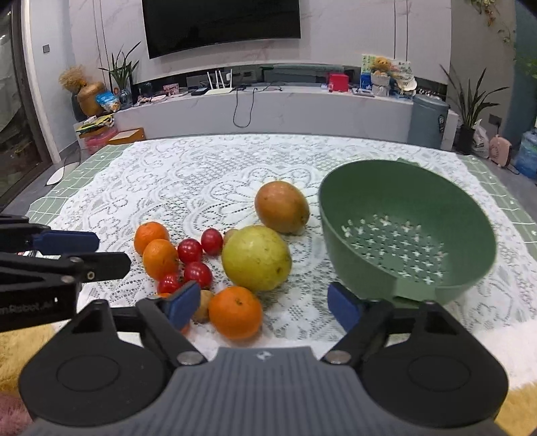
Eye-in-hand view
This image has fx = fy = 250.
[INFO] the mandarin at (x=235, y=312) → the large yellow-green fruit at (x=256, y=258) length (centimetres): 5.0
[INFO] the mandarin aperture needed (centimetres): 4.7
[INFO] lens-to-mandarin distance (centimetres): 19.6
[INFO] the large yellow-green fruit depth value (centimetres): 21.6
